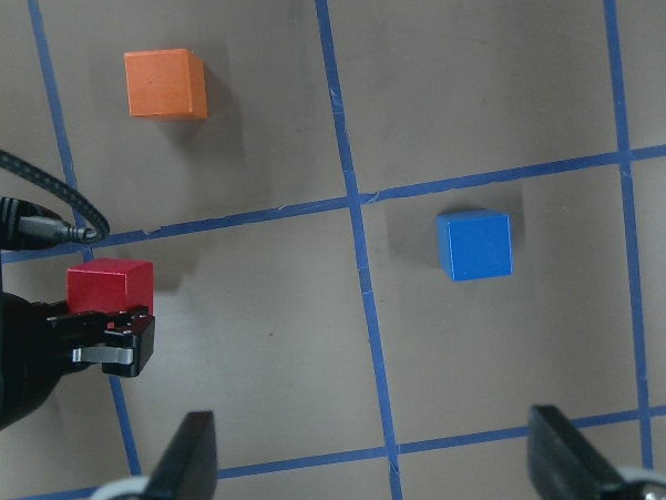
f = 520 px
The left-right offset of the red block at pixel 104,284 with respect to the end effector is 17.8 centimetres left.
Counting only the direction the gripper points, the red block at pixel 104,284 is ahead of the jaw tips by 21.7 centimetres.
